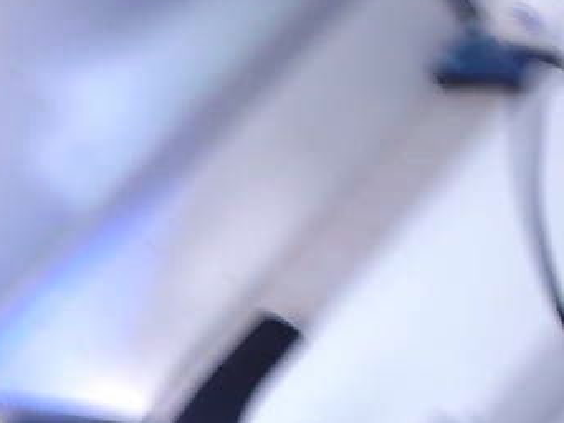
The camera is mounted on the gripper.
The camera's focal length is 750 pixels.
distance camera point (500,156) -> 0.498 m
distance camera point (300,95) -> 0.716 m
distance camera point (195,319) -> 0.698 m
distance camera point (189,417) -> 0.577 m
